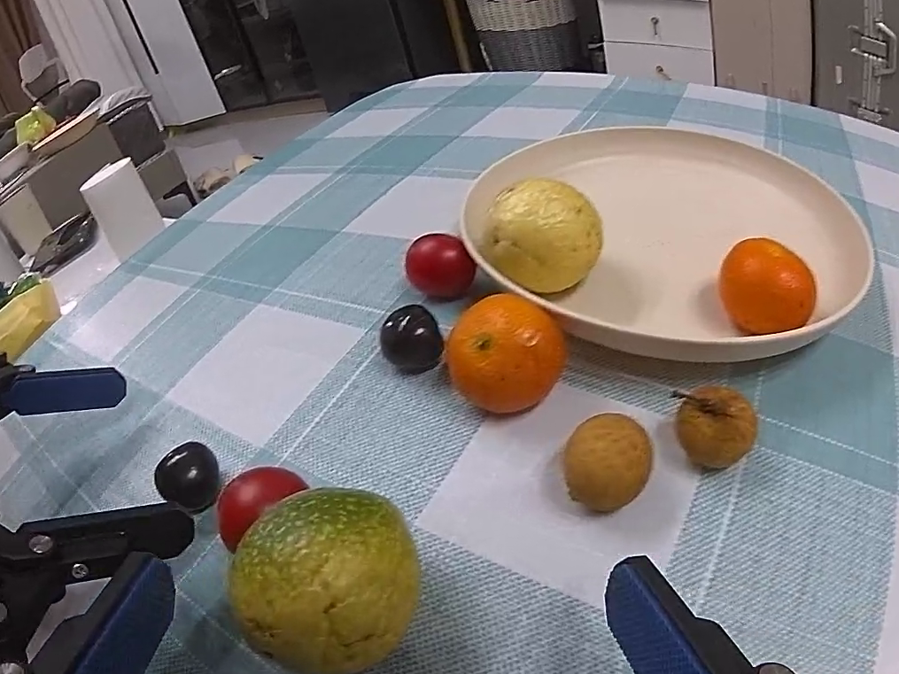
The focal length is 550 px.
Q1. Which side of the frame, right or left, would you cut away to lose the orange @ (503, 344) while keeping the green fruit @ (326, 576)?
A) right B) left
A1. A)

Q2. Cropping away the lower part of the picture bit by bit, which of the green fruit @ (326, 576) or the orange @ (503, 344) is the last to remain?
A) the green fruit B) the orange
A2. B)

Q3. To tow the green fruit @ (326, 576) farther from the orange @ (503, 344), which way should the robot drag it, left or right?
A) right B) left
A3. B)

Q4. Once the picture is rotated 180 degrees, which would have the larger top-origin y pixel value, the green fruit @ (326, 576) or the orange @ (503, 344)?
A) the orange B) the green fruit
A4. A)

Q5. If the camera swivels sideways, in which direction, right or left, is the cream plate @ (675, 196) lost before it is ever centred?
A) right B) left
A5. B)

